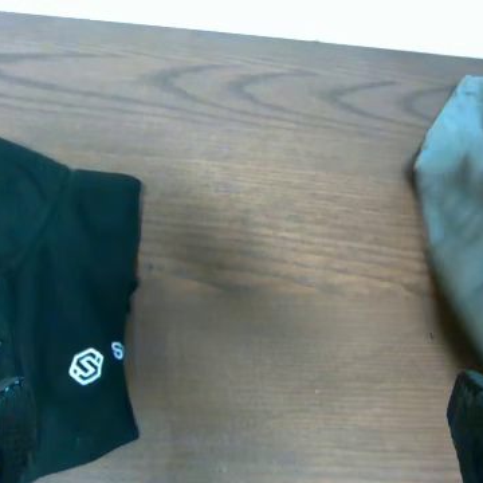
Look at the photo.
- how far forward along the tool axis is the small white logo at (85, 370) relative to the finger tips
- Around 15.1 cm.
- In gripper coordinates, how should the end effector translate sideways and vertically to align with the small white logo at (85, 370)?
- Left 9.7 cm, down 13.1 cm.
